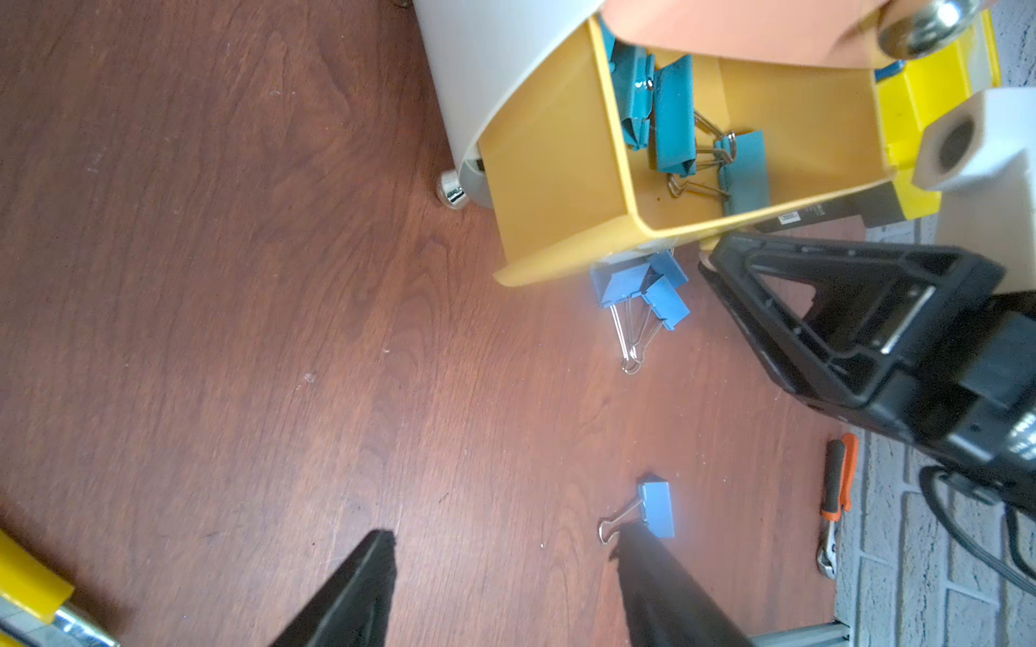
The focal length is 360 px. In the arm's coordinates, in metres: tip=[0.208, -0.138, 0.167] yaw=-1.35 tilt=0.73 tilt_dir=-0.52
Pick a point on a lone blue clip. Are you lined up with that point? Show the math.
Lone blue clip: pixel (656, 506)
Going straight down, the gripper lands at: (382, 427)
Error right in the image: about 0.245 m
Error up in the image: about -0.091 m
Image right, in the arm's axes = (cos(yaw), sin(yaw)) = (cos(-1.35), sin(-1.35)) = (0.219, -0.976)
Image up, in the arm's axes = (-sin(yaw), cos(yaw)) = (0.976, 0.219)
Move = error right * image right + error up * image up = 0.245 * (0.219, -0.976) + (-0.091) * (0.976, 0.219) = (-0.035, -0.259) m
New position = tip + move = (0.208, -0.138) + (-0.035, -0.259) = (0.173, -0.397) m
Length of the move = sqrt((-0.035)^2 + (-0.259)^2) = 0.261 m
Lined up (within 0.02 m)? 0.261 >= 0.02, so no
